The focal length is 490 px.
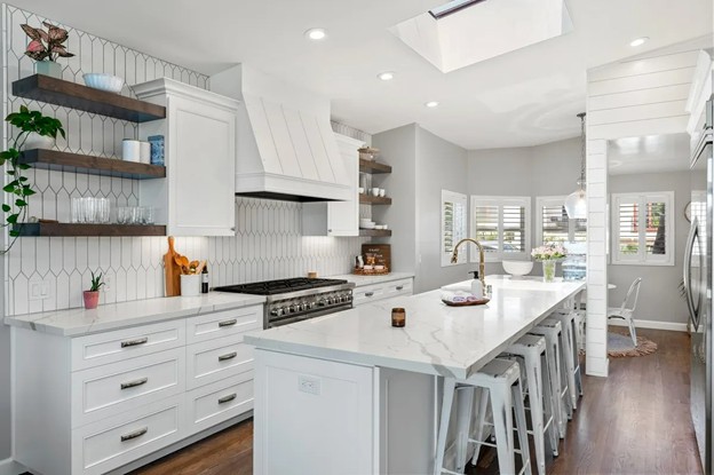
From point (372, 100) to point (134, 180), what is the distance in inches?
101

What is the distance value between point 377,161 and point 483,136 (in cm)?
184

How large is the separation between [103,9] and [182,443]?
265 cm

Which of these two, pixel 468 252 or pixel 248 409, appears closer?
pixel 248 409

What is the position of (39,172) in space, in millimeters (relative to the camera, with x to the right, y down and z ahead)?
(-1835, -377, 2822)

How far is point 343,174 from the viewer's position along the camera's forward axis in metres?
4.66

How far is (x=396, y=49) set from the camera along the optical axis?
3.88 metres

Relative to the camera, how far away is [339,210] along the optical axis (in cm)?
507

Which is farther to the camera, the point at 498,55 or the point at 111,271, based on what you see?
the point at 498,55

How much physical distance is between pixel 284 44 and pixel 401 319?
2.31 metres

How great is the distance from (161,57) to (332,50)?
4.12 ft

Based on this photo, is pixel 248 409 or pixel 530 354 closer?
pixel 530 354

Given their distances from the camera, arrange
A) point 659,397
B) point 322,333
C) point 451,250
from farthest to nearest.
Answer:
point 451,250, point 659,397, point 322,333

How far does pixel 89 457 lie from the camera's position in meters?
2.52

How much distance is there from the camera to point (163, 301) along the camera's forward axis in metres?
3.29

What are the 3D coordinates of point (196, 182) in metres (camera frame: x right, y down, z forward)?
(-1.14, -0.39, 3.45)

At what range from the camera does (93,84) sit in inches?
114

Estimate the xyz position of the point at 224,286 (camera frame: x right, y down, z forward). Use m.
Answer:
(-1.09, 0.41, 4.03)

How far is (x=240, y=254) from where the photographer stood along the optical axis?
14.0 feet

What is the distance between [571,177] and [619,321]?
2263 millimetres

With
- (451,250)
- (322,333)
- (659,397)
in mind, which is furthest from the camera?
(451,250)

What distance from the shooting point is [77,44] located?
303cm

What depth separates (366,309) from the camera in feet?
9.59
